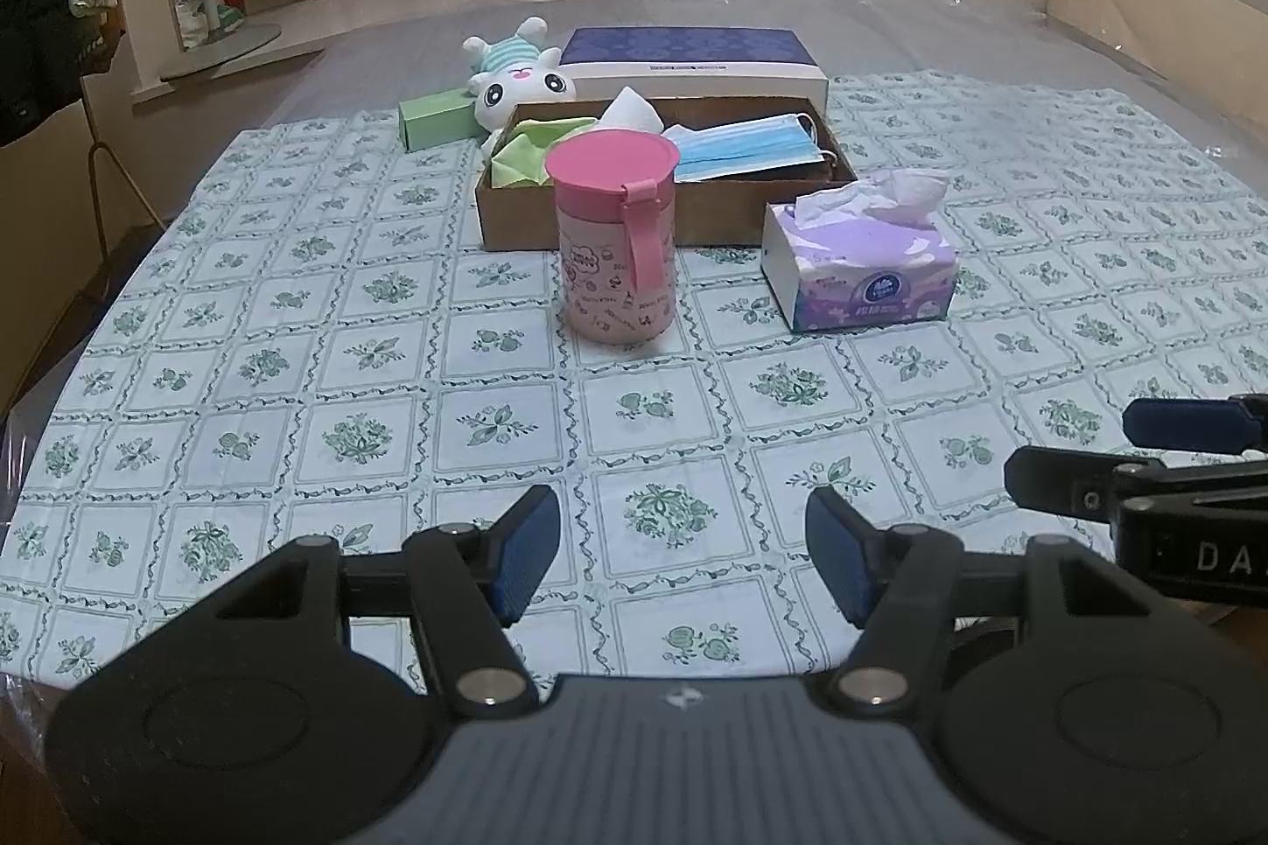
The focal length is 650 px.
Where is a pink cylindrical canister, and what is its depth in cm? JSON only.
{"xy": [616, 242], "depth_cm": 43.1}
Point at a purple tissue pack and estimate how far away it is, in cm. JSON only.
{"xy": [862, 264], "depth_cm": 46.3}
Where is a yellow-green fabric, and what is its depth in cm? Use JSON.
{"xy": [522, 155], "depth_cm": 58.1}
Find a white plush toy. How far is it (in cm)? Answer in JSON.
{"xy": [515, 80], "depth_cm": 70.8}
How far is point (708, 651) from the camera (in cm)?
30.8
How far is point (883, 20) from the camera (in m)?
1.245
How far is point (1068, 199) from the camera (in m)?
0.679
